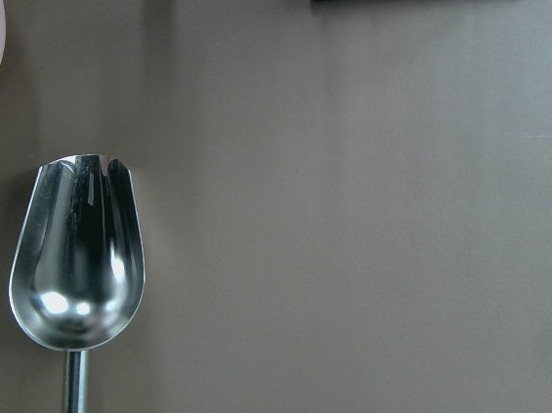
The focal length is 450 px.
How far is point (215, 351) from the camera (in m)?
0.376
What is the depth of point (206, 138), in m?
0.376
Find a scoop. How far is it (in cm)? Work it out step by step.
Position in the image: (77, 271)
Edges: (12, 272), (140, 299)
Size in the image = √((140 − 12)² + (299 − 272)²) = 131 px
Real size ≈ 9.6 cm
Depth = focal length × real size ÷ size in the image = 450 × 9.6 ÷ 131 = 33.0 cm
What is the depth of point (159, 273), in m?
0.373
